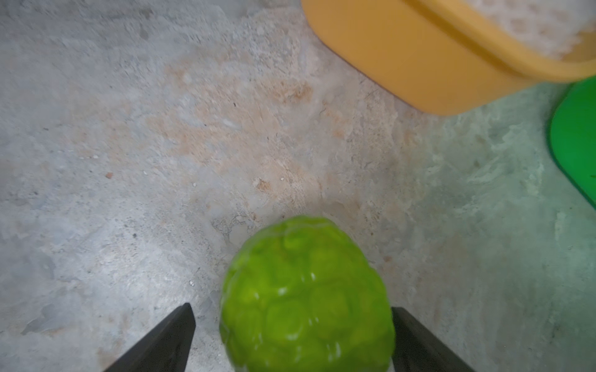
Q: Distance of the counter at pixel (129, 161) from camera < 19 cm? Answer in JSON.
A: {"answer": true}
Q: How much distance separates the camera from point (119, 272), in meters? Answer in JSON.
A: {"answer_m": 0.118}
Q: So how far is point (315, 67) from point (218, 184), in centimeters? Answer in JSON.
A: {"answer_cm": 9.8}
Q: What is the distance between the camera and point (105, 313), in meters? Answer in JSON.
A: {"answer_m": 0.116}
